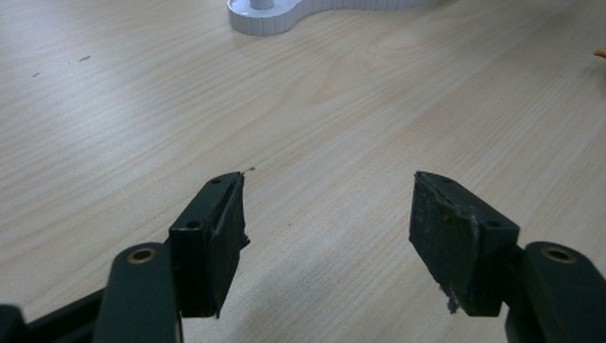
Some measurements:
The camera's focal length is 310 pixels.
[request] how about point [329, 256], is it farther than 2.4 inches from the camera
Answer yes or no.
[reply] yes
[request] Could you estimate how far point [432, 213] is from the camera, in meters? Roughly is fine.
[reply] Somewhere near 0.09 meters.
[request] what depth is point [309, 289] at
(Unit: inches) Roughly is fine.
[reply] Point [309, 289] sits about 5 inches away.
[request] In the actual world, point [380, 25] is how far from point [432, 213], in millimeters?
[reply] Just about 231 millimeters.
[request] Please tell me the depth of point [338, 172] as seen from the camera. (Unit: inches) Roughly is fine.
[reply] About 6 inches from the camera.
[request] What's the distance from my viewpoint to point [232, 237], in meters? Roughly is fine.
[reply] About 0.09 meters from the camera.
